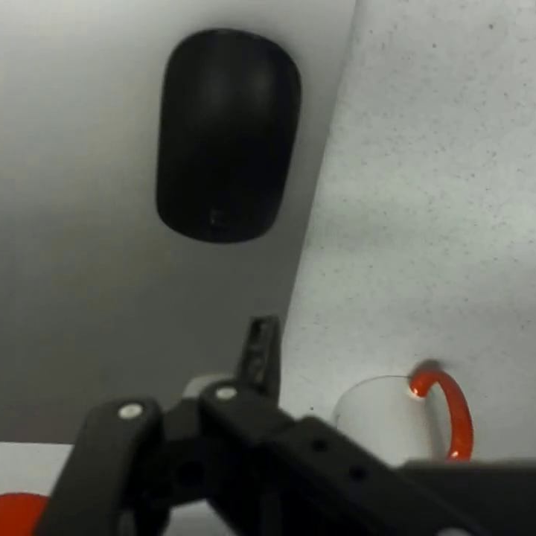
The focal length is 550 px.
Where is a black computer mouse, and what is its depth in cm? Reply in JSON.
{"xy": [232, 77], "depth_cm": 23.6}
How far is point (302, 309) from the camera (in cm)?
37.6
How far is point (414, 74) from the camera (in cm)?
28.2
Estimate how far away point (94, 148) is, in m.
0.288
